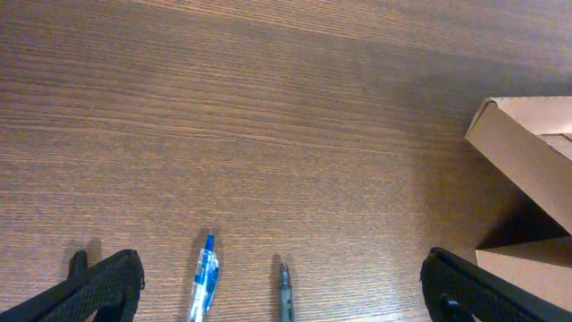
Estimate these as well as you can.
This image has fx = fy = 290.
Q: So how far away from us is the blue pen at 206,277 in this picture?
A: I'd say 0.20 m.
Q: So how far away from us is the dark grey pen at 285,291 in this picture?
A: I'd say 0.22 m.
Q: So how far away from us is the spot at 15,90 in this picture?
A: I'd say 0.20 m.
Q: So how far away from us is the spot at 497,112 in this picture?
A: I'd say 0.24 m.
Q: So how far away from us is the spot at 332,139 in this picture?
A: I'd say 0.25 m.
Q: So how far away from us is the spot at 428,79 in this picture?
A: I'd say 0.28 m.
